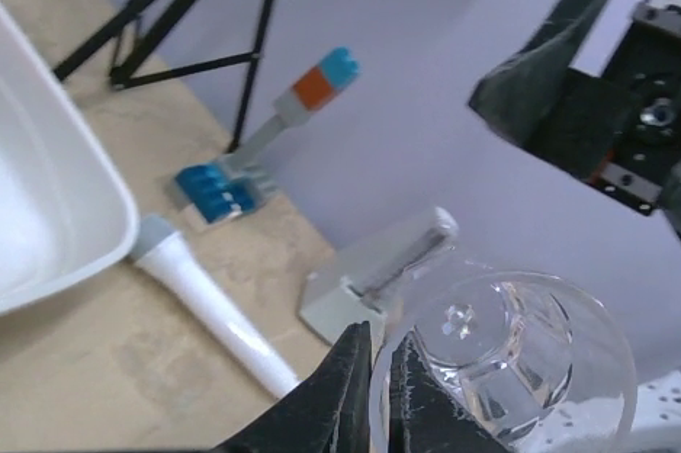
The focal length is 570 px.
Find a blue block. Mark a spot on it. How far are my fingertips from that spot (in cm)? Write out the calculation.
Where the fingertips would meet: at (381, 339), depth ~ 14.8 cm
Blue block: at (340, 67), depth ~ 57.0 cm
Ahead = object depth - fingertip depth = 57.0 - 14.8 = 42.2 cm
Right of the fingertips ~ -6.5 cm
Down from the fingertips ~ -20.4 cm
Distance = sqrt(ahead**2 + right**2 + down**2) = sqrt(42.2**2 + (-6.5)**2 + (-20.4)**2) = 47.3 cm
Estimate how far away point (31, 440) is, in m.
0.379
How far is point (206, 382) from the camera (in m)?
0.520
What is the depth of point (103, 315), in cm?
47.3
